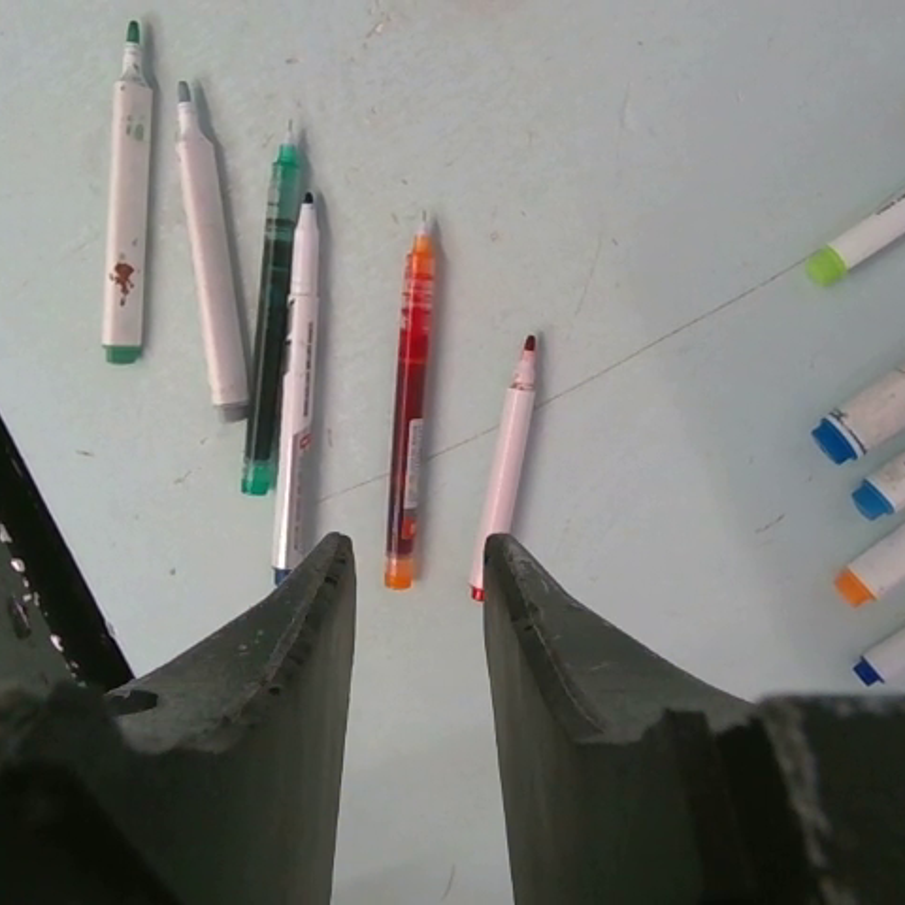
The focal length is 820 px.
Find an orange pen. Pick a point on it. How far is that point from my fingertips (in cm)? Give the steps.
Where the fingertips would meet: at (415, 551), depth: about 14.9 cm
Orange pen: at (421, 259), depth: about 25.6 cm
Ahead = object depth - fingertip depth = 25.6 - 14.9 = 10.7 cm
Right of the fingertips: about 0.1 cm
Down from the fingertips: about -7.9 cm
Distance = sqrt(ahead^2 + right^2 + down^2) = sqrt(10.7^2 + 0.1^2 + (-7.9)^2) = 13.3 cm
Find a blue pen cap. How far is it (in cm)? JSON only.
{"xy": [870, 500], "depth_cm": 23.8}
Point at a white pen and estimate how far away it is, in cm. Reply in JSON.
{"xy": [304, 246], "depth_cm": 26.3}
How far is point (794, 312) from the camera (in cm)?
24.2
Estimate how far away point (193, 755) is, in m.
0.055
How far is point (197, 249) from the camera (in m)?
0.267
